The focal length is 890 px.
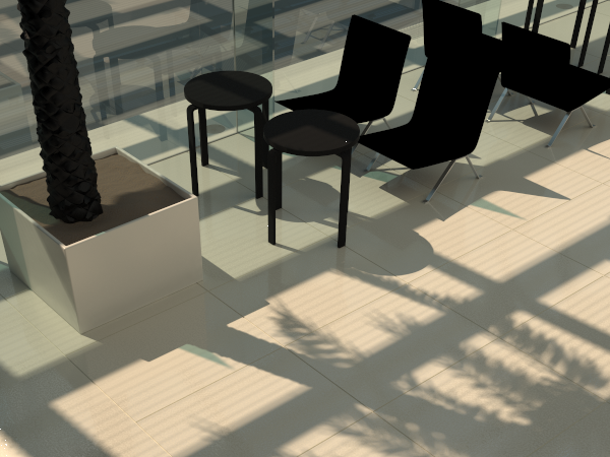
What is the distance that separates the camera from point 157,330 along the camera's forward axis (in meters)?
5.82

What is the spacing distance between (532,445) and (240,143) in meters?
4.24

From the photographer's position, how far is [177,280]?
616 cm

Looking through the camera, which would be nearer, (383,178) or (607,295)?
(607,295)

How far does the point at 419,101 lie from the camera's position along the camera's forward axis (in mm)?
7867

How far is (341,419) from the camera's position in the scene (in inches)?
201

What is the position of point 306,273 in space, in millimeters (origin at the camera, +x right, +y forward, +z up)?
(11, 6430, -321)

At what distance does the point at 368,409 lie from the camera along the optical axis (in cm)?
517

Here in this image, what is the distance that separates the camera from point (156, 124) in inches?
305

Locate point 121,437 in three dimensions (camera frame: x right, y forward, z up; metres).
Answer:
(-1.05, 4.93, -1.17)

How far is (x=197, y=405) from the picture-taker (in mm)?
5176

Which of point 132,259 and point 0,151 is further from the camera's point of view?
point 0,151

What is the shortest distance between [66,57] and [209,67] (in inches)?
105

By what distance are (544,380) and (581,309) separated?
0.85 meters

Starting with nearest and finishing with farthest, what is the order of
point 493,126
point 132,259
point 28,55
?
point 28,55 → point 132,259 → point 493,126

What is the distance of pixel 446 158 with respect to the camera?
7333mm

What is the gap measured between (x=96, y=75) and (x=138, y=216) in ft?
5.92

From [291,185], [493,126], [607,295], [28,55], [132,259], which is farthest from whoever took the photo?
[493,126]

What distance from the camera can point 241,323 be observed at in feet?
19.3

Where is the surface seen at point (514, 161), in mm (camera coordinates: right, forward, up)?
(1778, 7967, 532)

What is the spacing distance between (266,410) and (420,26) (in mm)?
5447

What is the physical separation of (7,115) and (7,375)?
2.23 meters

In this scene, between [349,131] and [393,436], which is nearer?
[393,436]
